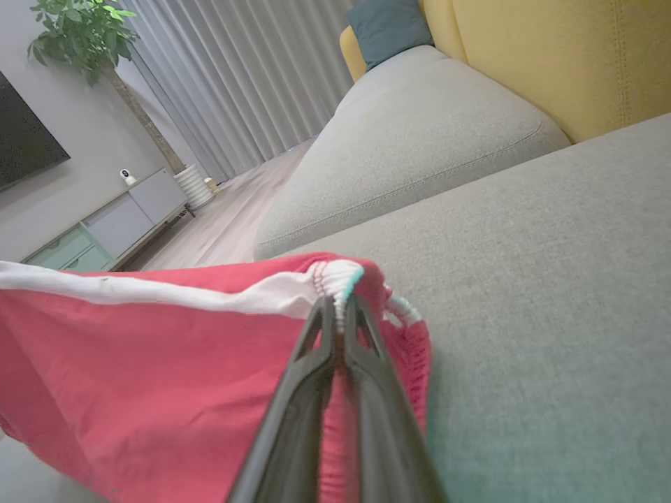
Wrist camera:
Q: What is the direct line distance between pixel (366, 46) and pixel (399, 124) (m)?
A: 2.03 meters
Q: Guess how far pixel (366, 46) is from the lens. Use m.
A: 2.39 meters
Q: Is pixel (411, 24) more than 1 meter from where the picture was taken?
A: yes
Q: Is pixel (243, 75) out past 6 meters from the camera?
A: no
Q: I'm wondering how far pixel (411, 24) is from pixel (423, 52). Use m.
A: 0.64 meters
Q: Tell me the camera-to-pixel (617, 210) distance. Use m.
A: 0.20 meters
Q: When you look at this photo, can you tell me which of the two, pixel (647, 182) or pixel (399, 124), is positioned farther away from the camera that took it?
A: pixel (399, 124)
